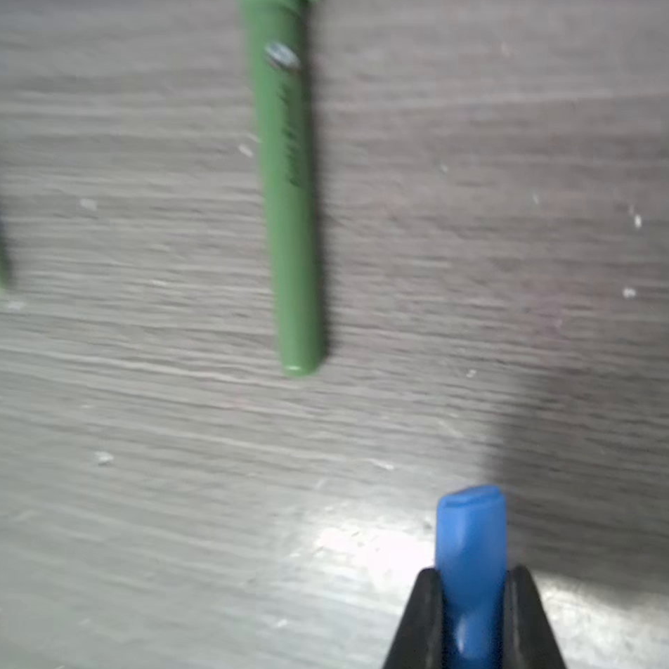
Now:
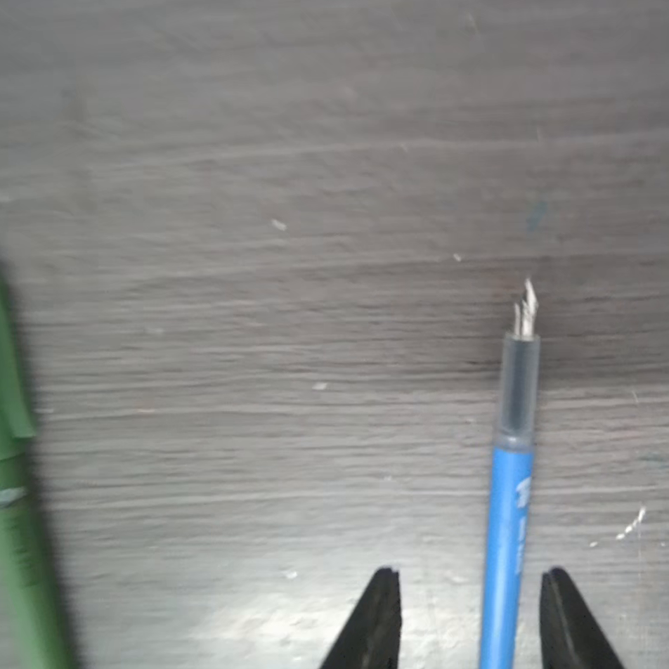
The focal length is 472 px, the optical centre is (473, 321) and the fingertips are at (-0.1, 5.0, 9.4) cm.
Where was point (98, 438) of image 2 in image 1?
[392, 8]
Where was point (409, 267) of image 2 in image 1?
out of view
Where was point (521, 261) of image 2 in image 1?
out of view
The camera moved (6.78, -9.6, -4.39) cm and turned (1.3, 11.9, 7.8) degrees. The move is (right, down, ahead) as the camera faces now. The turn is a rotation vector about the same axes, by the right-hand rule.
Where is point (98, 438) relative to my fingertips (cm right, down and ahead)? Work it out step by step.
Same point in image 1: (392, 8)
Lens distortion: small
Without the rotation = (392, 8) rotated by (-1.3, -11.9, -7.8) degrees = (243, 24)
Disparity in y = 24 − 438 = -414 px
Pixels from centre = 24 − 321 = -297 px
Depth = (focal length × move down − pixels from centre × move ahead) ÷ disparity = (472 × (-9.6) − (-297) × (-4.39)) ÷ (-414) = (-4531.2 − 1303.83) ÷ (-414) = -5835.03 ÷ (-414) = 14.1 cm
Right of the camera ≈ -11.2 cm
Down from the camera ≈ 3.3 cm
From the fingertips = (right, down, depth) − fingertips = (-11.2, 3.3, 14.1) − (-0.1, 5.0, 9.4) = (-11.1, -1.7, 4.7) cm
Would the fingertips close on that exact spot? no
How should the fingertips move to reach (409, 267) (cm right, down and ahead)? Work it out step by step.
Same point in image 1: out of view, so can't triangulate
Estimated depth ≈ 14.0 cm
Right of the camera = (x − centre x) × depth ÷ focal length = (409 − 473) × 14.0 ÷ 472 = -1.9 cm
Down from the camera = (y − centre y) × depth ÷ focal length = (267 − 321) × 14.0 ÷ 472 = -1.6 cm
From the fingertips = (right, down, depth) − fingertips = (-1.9, -1.6, 14.0) − (-0.1, 5.0, 9.4) = (-1.8, -6.6, 4.6) cm
Would the fingertips close on that exact spot? no
